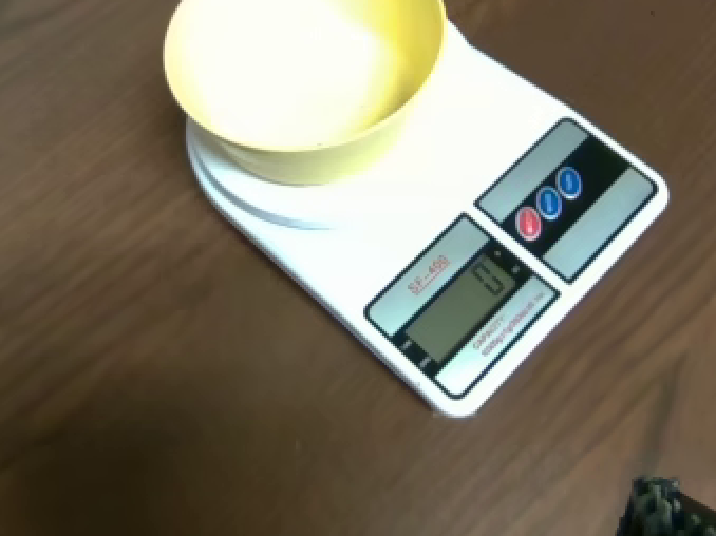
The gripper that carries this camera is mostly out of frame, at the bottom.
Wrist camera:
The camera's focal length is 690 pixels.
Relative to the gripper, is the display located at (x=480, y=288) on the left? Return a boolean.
false
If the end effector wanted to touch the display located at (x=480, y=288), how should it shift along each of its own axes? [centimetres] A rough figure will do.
right: 8 cm, down: 6 cm, forward: 20 cm
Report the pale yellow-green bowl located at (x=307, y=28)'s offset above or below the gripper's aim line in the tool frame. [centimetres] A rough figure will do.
up: 4 cm
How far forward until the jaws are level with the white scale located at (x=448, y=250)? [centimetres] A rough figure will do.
roughly 21 cm
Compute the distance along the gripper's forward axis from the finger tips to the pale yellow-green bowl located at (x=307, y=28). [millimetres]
roughly 284 mm
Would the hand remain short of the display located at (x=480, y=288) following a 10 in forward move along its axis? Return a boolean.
false
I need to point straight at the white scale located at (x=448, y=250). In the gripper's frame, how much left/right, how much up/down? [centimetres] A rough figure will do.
right: 7 cm, down: 5 cm
